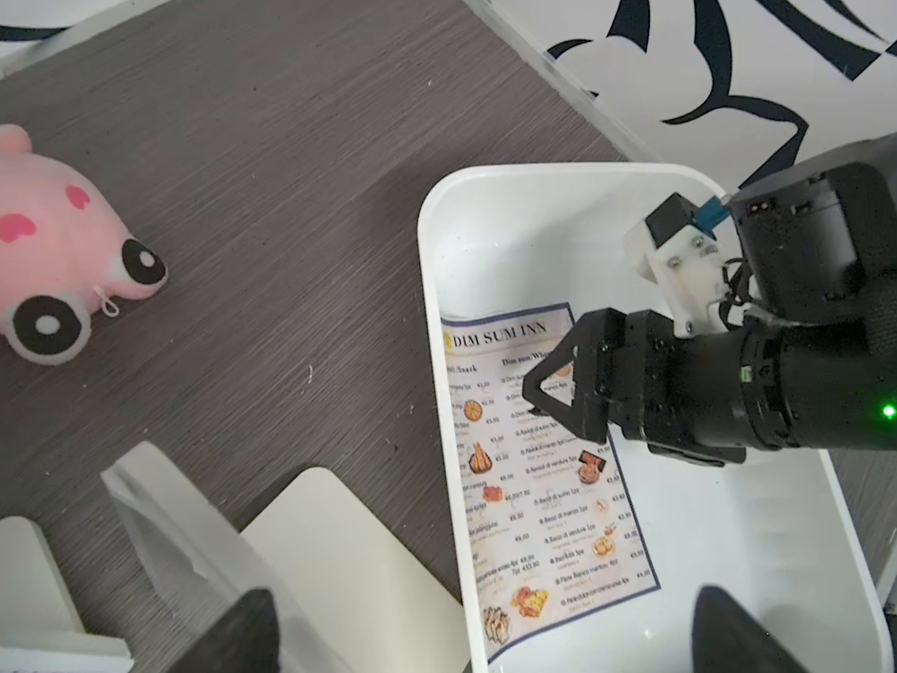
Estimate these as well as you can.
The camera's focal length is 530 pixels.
Hey, is the DIM SUM INN menu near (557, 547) within 500 millimeters of your fingertips right now?
(A) Yes
(B) No
=> (A) Yes
